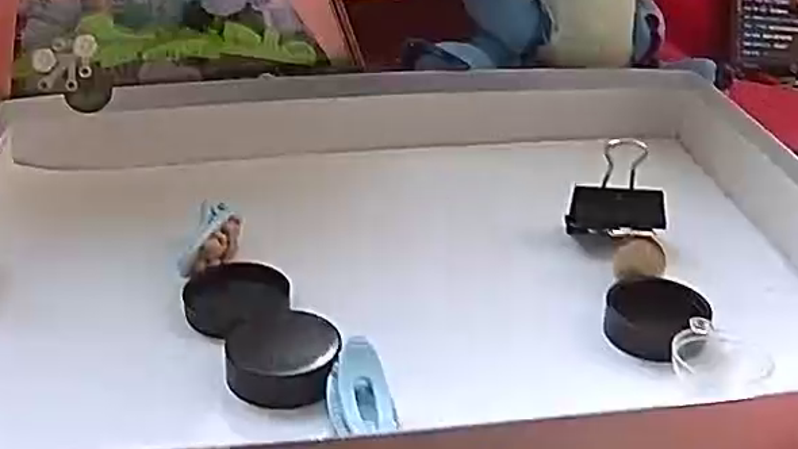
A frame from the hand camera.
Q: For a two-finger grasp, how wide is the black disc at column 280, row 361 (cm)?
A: Approximately 3.0 cm
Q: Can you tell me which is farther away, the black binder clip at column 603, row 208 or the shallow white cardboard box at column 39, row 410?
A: The black binder clip
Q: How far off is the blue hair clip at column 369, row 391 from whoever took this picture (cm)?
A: Approximately 26.0 cm
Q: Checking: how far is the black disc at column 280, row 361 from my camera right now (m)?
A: Approximately 0.264 m
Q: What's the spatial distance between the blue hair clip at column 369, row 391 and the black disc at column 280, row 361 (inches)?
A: Approximately 1.0 in
